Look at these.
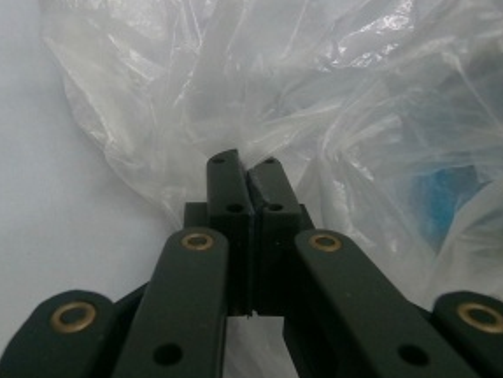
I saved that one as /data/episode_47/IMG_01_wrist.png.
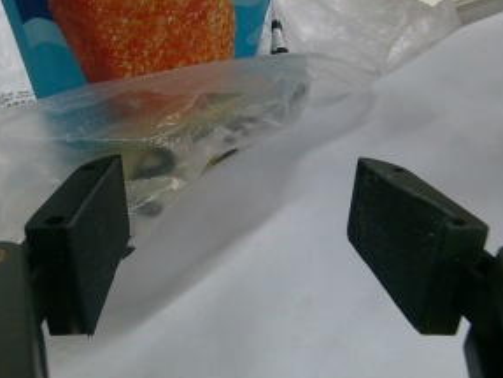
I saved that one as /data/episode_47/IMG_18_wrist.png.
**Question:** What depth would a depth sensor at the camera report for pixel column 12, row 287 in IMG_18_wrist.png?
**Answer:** Approximately 5.9 cm.

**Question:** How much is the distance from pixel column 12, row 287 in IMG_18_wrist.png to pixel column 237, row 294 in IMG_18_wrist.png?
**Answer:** ~12.1 cm

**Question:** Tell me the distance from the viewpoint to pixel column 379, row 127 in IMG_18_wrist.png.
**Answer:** Maybe 27.0 cm.

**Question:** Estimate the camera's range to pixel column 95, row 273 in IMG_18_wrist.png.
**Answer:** Maybe 8.0 cm.

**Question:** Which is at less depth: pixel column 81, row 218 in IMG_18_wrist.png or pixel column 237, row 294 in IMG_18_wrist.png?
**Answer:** Closer: pixel column 81, row 218 in IMG_18_wrist.png

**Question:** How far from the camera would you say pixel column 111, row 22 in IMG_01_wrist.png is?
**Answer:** 11.3 cm from the camera.

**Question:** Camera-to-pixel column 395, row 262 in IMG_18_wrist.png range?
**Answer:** Depth: 9.1 cm.

